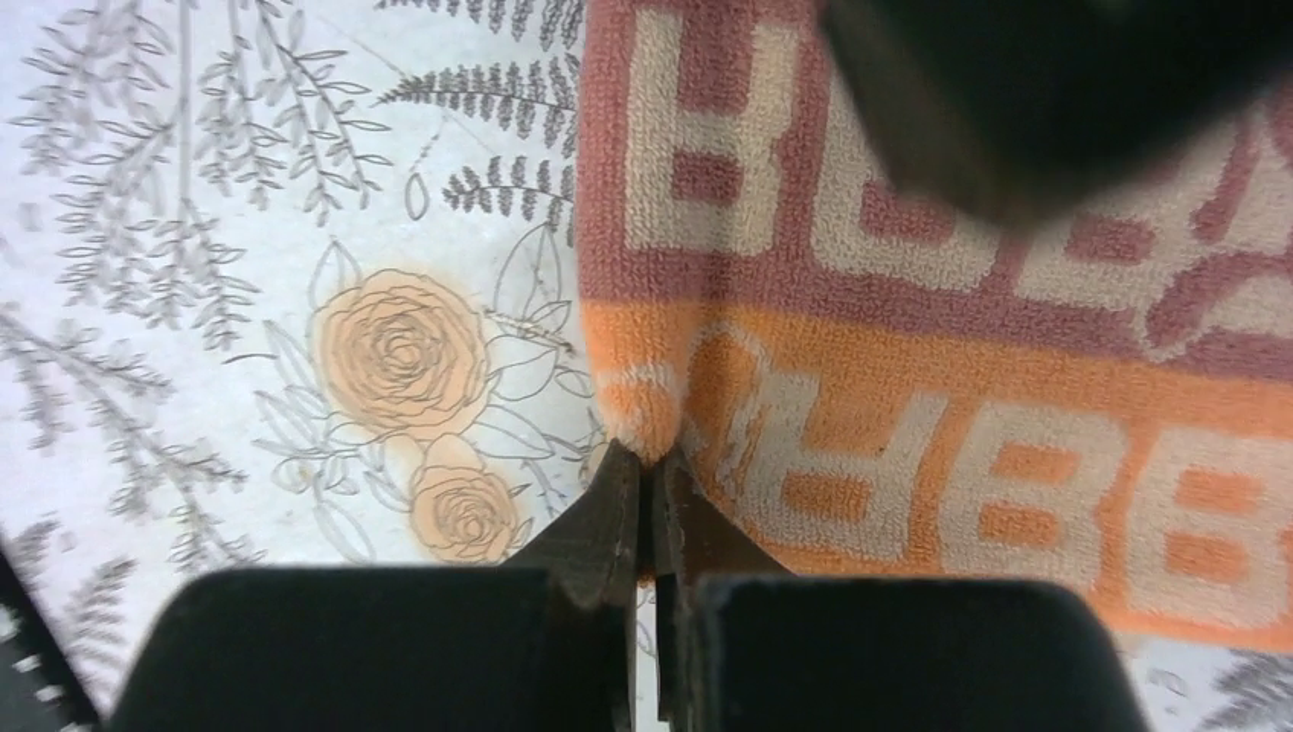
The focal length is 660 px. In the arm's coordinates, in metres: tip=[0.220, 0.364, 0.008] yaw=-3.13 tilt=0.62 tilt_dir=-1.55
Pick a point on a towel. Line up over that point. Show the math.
Towel: pixel (958, 400)
Going straight down, the gripper lands at: (648, 450)
Offset right in the image ≈ 0.067 m
Offset up in the image ≈ 0.013 m
Image right, in the arm's axes = (cos(yaw), sin(yaw)) = (cos(-3.13), sin(-3.13)) = (-1.000, -0.012)
Image up, in the arm's axes = (-sin(yaw), cos(yaw)) = (0.012, -1.000)
Move = offset right × image right + offset up × image up = 0.067 × (-1.000, -0.012) + 0.013 × (0.012, -1.000) = (-0.067, -0.014) m
Goal = tip + move = (0.220, 0.364) + (-0.067, -0.014) = (0.153, 0.350) m
Distance to move = √((-0.067)² + (-0.014)²) = 0.068 m
Lined up before the move (within 0.02 m)? 0.068 ≥ 0.02, so no
